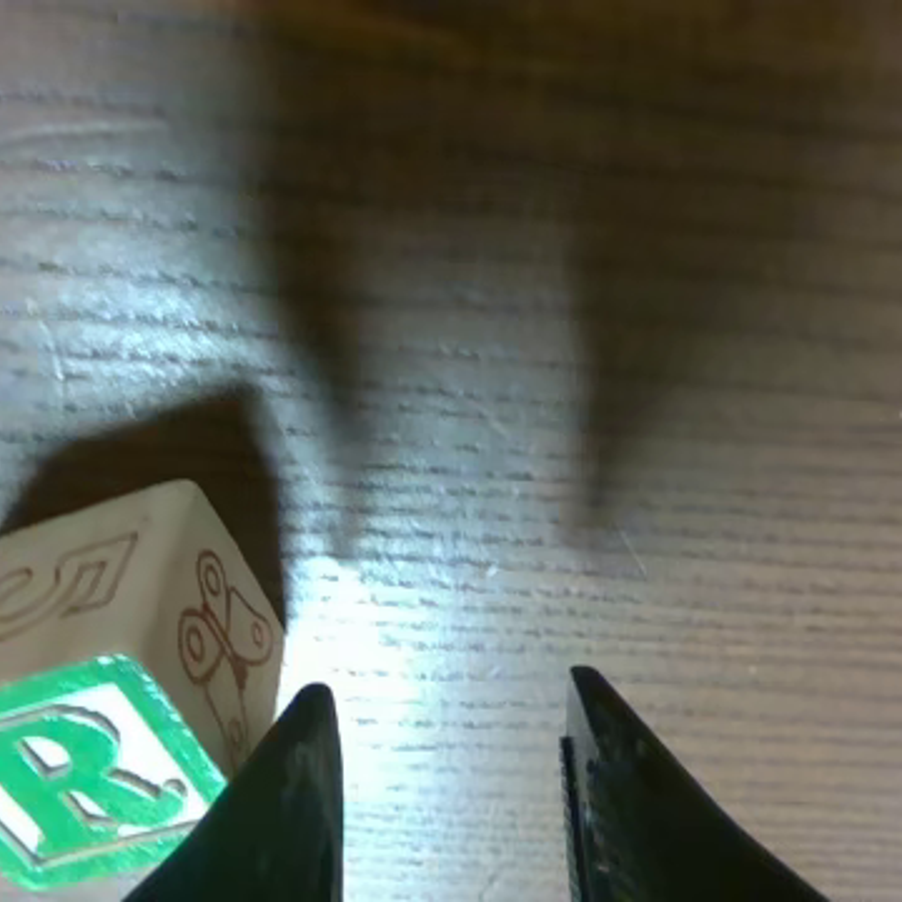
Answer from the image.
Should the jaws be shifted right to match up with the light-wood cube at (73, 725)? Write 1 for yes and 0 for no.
0

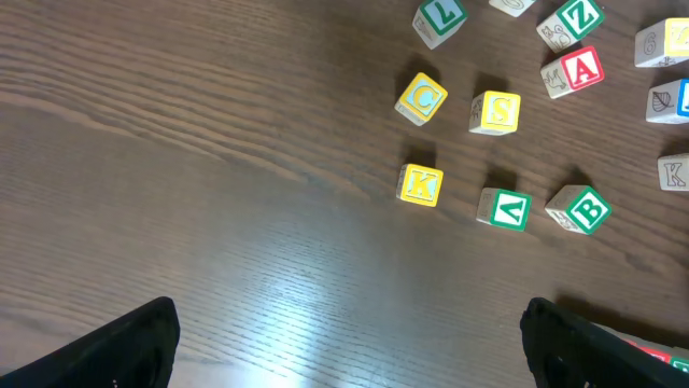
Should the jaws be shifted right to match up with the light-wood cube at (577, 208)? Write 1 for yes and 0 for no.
1

